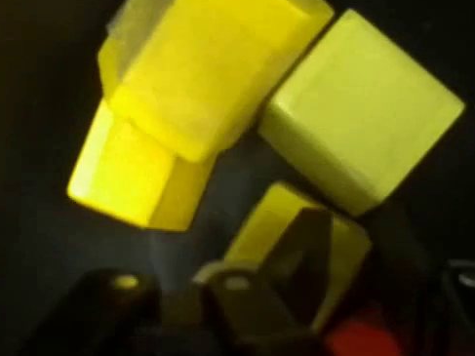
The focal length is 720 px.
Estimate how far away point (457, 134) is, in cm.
17.6
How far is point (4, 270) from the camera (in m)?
0.16
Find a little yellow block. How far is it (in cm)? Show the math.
Pixel: (361, 111)
Edge pixels: (304, 174), (408, 57)
Size in the image = sqrt((408 - 304)^2 + (174 - 57)^2) = 157 px
Actual size ≈ 3.5 cm
Depth = focal length * actual size / size in the image = 720 * 3.5 / 157 = 16.1 cm
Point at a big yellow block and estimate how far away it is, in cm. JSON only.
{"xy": [213, 28], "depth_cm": 13.8}
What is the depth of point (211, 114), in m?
0.15
